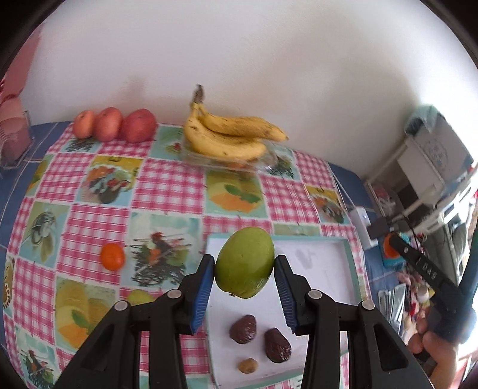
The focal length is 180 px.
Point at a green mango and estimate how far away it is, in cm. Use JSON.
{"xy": [244, 265], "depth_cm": 10.6}
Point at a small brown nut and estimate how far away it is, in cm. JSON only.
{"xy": [247, 365], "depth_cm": 17.9}
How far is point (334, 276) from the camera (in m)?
0.32
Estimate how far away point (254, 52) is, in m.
0.28
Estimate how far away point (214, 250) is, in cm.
27.3
